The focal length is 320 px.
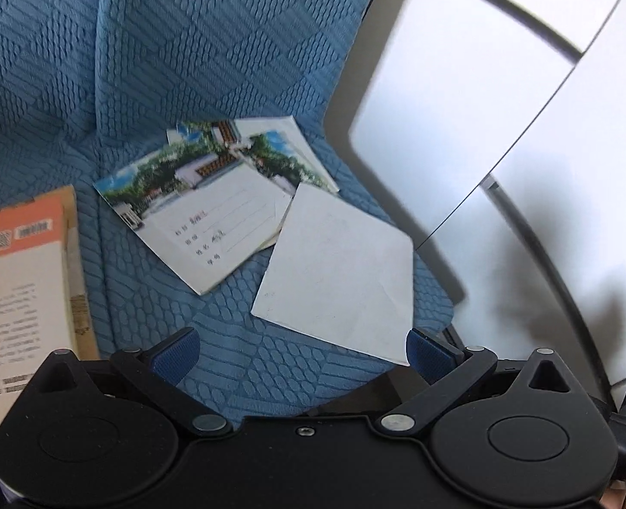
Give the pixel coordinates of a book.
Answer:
(9, 290)

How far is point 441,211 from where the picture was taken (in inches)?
19.05

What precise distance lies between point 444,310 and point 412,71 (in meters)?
0.370

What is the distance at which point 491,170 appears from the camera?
39.5cm

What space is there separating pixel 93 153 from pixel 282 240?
0.888ft

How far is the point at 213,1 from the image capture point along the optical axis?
0.898ft

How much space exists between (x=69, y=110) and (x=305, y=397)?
43.7 cm

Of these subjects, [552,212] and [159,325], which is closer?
[159,325]

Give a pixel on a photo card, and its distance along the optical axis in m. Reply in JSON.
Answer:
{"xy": [203, 212], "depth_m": 0.331}

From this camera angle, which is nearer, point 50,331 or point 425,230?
point 50,331

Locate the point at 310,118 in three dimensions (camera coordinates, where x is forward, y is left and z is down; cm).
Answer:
(49.0, 0.4, -21.9)

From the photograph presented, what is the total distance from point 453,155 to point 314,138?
221 mm

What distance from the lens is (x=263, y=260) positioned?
0.328 meters

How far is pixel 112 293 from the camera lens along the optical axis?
0.246 m

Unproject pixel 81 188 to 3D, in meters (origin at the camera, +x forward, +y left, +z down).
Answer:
(0.290, 0.260, -0.074)

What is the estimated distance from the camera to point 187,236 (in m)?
0.308

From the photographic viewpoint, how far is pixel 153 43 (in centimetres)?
28.0

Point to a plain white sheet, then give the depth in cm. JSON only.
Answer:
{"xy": [336, 277], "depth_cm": 34.6}

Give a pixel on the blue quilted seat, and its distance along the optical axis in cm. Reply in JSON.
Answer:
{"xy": [229, 66], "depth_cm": 36.3}

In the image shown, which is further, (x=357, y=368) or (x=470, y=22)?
(x=470, y=22)

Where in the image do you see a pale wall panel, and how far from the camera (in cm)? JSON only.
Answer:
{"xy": [500, 131], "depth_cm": 36.6}

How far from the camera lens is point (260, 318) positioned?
11.37 inches
